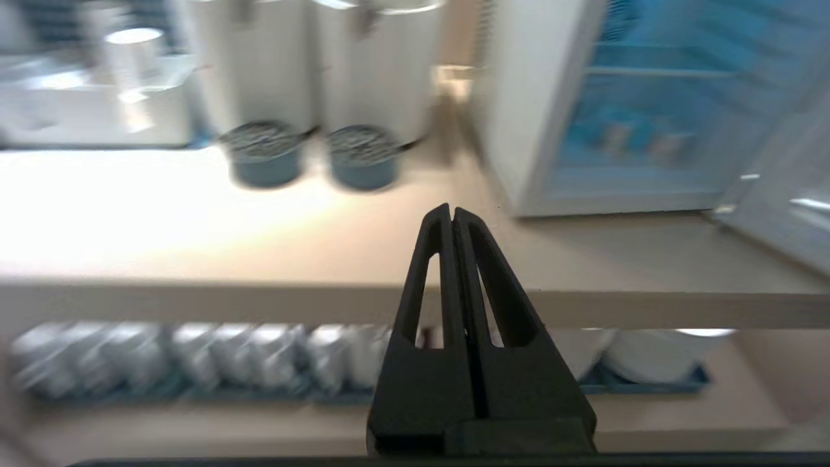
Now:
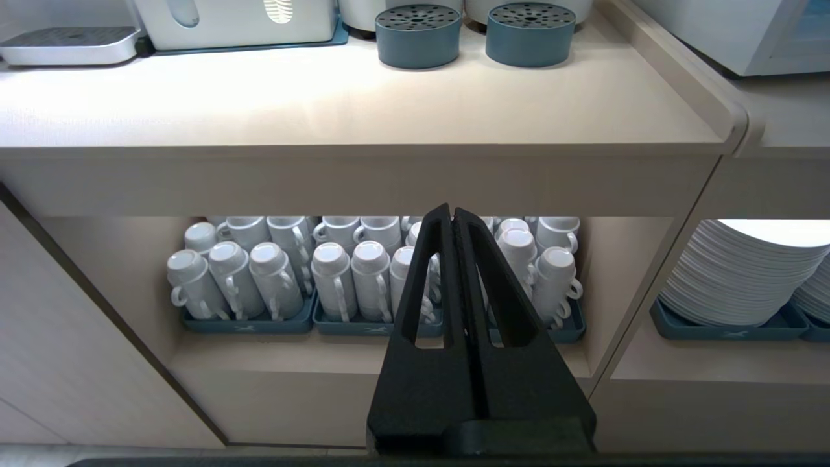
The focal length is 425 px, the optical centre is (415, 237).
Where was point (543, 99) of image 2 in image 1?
[357, 230]
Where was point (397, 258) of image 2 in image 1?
[255, 337]
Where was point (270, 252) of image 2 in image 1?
[129, 333]
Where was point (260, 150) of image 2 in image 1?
[88, 283]
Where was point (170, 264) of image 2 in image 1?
[20, 344]
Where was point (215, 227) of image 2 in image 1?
hidden
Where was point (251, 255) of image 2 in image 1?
[109, 337]
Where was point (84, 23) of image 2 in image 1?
out of view
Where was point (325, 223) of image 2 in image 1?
hidden
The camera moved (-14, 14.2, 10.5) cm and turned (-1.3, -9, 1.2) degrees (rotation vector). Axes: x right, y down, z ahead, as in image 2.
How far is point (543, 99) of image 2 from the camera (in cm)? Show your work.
Match in image 1: (357, 230)
Lens distortion: small
Without the rotation = (357, 230) rotated by (1.3, 9, -1.2) degrees = (424, 221)
Disparity in y = 221 - 99 = 122 px
Pixels from centre = 221 - 237 = -16 px
Depth = (focal length * move down - pixels from centre * move ahead) / disparity = (425 * 14.2 - (-16) * 10.5) / 122 = (6035 - (-168)) / 122 = 6203 / 122 = 50.8 cm
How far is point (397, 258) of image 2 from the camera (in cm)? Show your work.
Match in image 1: (255, 337)
Lens distortion: small
Without the rotation = (255, 337) rotated by (1.3, 9, -1.2) degrees = (330, 325)
Disparity in x = 330 - 397 = -67 px
Pixels from centre = 330 - 415 = -85 px
Depth = (focal length * move right - pixels from centre * move ahead) / disparity = (425 * (-14) - (-85) * 10.5) / (-67) = (-5950 - (-892.5)) / (-67) = -5057.5 / (-67) = 75.5 cm
